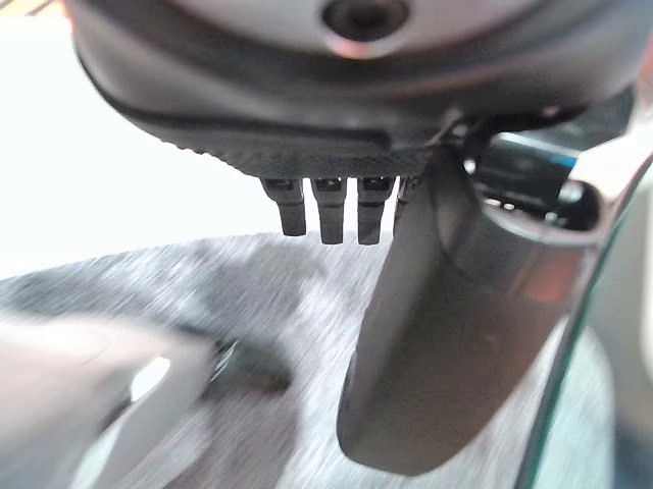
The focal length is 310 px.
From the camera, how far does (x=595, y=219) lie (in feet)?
0.170

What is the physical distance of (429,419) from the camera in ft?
0.257

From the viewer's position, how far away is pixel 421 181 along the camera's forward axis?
0.065m

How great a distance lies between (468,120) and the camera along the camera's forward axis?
0.052 metres

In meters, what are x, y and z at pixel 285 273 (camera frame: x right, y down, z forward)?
(-0.087, 0.025, 0.486)

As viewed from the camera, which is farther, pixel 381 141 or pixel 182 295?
pixel 182 295

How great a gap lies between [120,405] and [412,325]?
0.126 metres

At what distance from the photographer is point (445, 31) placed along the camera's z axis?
41 millimetres

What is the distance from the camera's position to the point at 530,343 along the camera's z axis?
60mm

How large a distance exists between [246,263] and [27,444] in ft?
1.318

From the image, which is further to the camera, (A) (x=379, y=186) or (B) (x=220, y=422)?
(B) (x=220, y=422)

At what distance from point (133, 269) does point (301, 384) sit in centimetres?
28.8

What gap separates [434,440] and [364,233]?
13.6cm

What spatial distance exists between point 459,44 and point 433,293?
0.040 m

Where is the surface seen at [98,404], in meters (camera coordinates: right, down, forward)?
(-0.084, 0.051, 0.107)

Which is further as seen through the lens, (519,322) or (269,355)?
(269,355)

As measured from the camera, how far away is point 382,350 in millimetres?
73

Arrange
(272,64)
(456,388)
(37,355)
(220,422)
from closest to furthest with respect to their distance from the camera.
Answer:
(272,64), (456,388), (37,355), (220,422)

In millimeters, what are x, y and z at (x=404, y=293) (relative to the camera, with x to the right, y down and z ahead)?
(13, 8, 65)

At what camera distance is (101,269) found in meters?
0.420

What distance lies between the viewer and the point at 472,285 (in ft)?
0.182

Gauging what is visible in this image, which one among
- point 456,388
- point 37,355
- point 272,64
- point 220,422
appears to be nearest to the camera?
point 272,64

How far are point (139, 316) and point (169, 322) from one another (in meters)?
0.039
